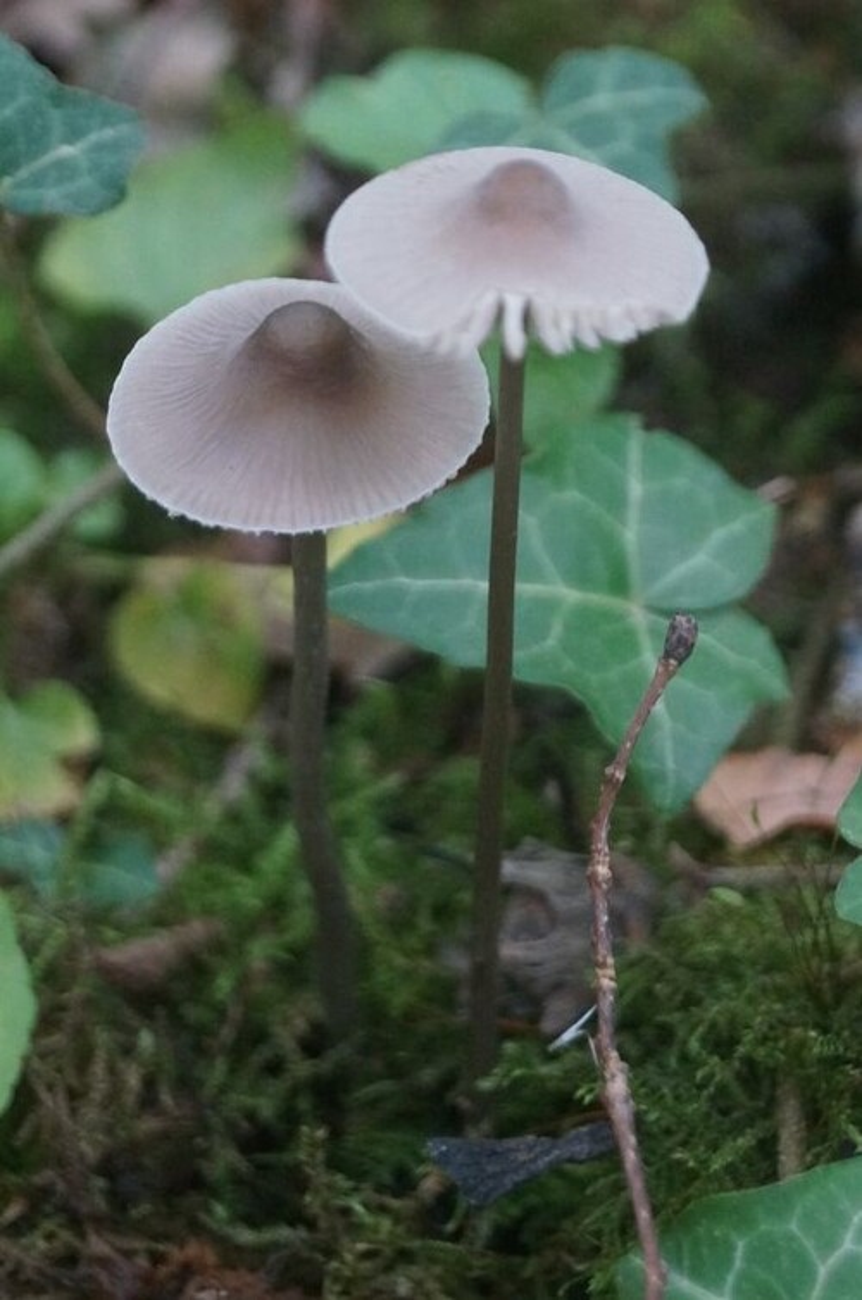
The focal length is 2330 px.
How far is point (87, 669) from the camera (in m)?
0.326
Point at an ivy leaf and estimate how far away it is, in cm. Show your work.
Pixel: (597, 588)
Edges: (362, 547), (769, 640)
Apparent size = sqrt((769 - 362)**2 + (640 - 547)**2) = 417 px
Physical size ~ 4.7 cm
Distance from the camera = focal length * physical size / apparent size = 2330 * 4.7 / 417 = 26.3 cm
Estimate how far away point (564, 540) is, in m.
0.264
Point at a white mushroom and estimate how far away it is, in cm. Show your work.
Pixel: (290, 411)
Edges: (111, 407), (487, 414)
Apparent size = sqrt((487 - 111)**2 + (414 - 407)**2) = 376 px
Physical size ~ 3.4 cm
Distance from the camera = focal length * physical size / apparent size = 2330 * 3.4 / 376 = 21.1 cm
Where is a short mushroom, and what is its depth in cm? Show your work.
Pixel: (519, 285)
Edges: (485, 1071), (519, 154)
Apparent size = sqrt((519 - 485)**2 + (1071 - 154)**2) = 918 px
Physical size ~ 7.5 cm
Distance from the camera = focal length * physical size / apparent size = 2330 * 7.5 / 918 = 19.0 cm
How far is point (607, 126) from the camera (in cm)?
30.7
